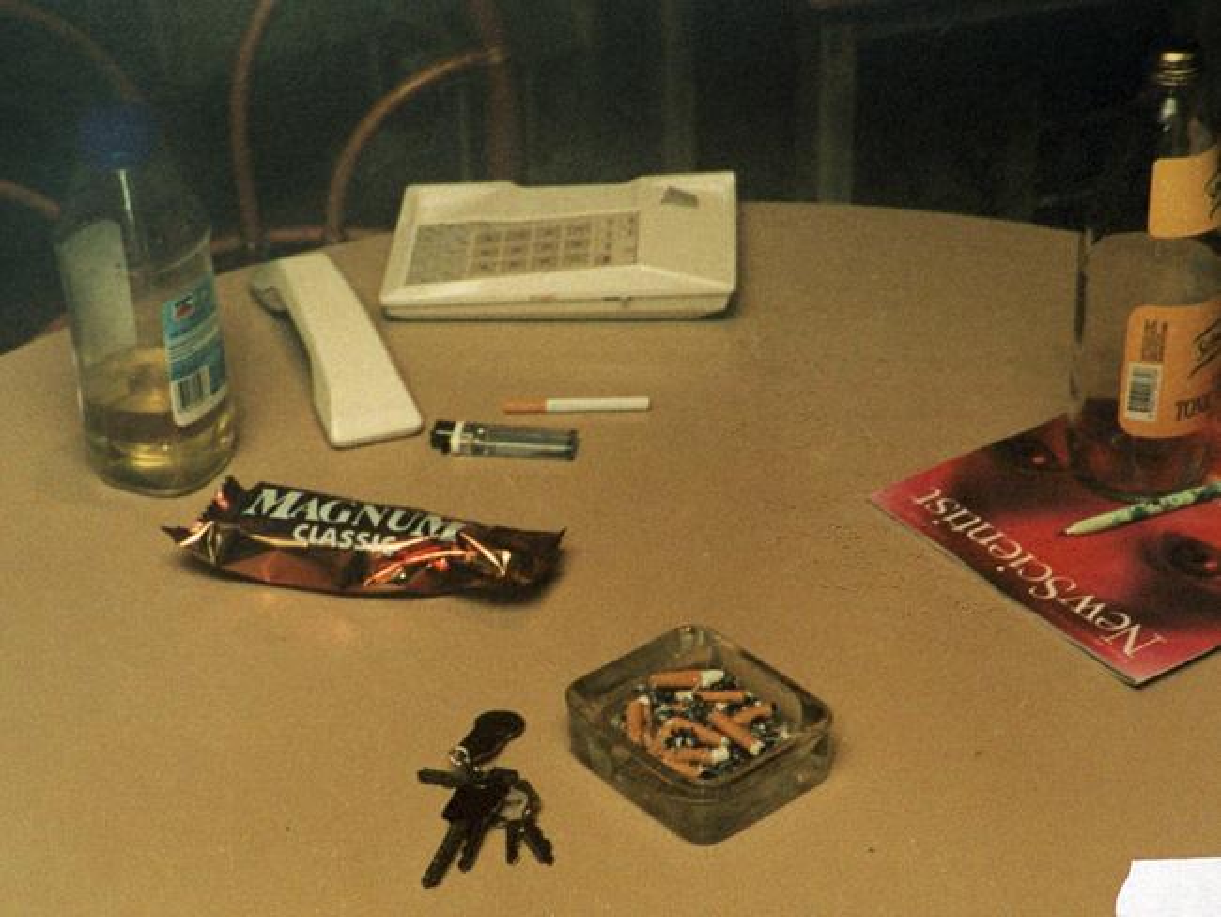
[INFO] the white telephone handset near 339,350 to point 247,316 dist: 12 cm
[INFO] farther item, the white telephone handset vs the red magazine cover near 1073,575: the white telephone handset
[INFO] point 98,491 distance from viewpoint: 129 cm
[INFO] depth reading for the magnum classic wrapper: 120 cm
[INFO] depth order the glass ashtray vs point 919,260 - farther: point 919,260
